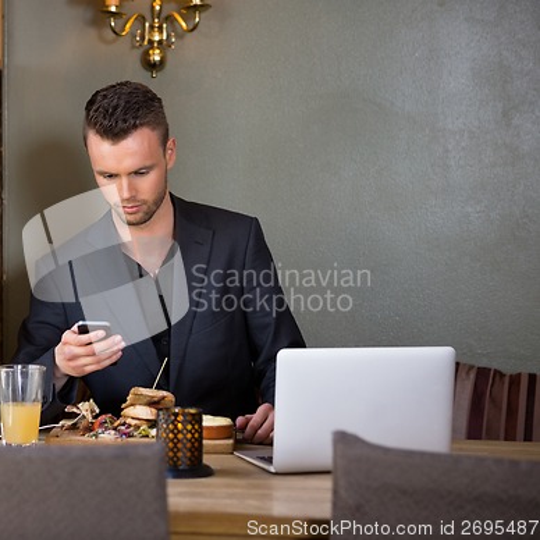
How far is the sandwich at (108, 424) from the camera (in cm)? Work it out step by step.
Opposite edges: (66, 410), (175, 403)
Actual size ~ 24.7 cm
Size in pixels = sqrt((175 - 66)**2 + (410 - 403)**2) = 109 px
Focal length ~ 990 px
Distance = focal length * actual size / size in pixels = 990 * 24.7 / 109 = 224.3 cm
